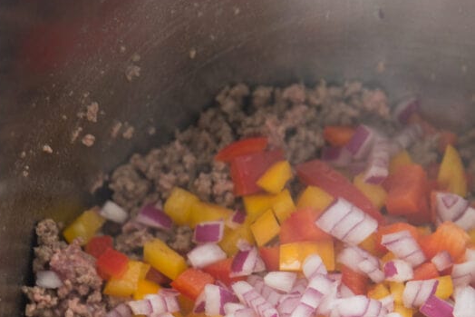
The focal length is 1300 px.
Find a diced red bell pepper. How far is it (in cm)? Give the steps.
Location: (335, 185)
Edge pixels: (298, 164), (382, 217)
Size in the image = sqrt((382 - 298)**2 + (217 - 164)**2) = 99 px
Real size ~ 3.6 cm
Distance = focal length * real size / size in the image = 1300 * 3.6 / 99 = 47.3 cm
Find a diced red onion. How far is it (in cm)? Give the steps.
Location: (346, 222)
Edge pixels: (320, 213), (375, 230)
Size in the image = sqrt((375 - 320)**2 + (230 - 213)**2) = 58 px
Real size ~ 2.1 cm
Distance = focal length * real size / size in the image = 1300 * 2.1 / 58 = 47.1 cm
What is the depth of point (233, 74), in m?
0.476
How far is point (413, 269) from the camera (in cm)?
46.0
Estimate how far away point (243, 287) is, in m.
0.455
